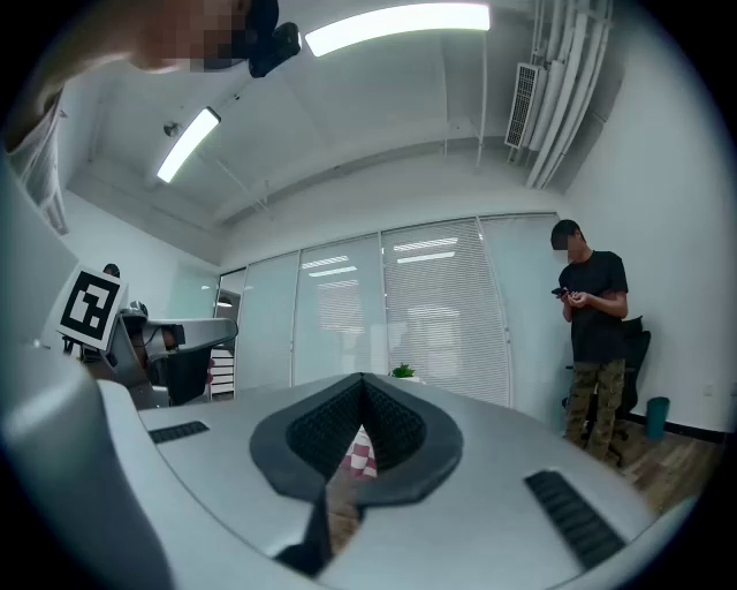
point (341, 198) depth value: 2.27 meters
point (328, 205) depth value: 2.30 meters
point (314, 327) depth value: 1.86 meters
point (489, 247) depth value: 1.53 meters
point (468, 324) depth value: 1.43 meters
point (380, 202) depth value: 2.05 meters
